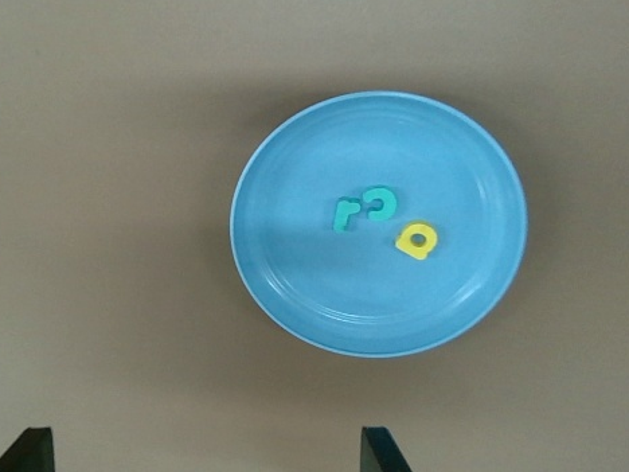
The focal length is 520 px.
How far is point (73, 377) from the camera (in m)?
0.491
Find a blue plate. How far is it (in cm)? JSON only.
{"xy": [325, 269], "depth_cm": 39.2}
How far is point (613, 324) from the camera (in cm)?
37.5
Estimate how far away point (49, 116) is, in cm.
38.9
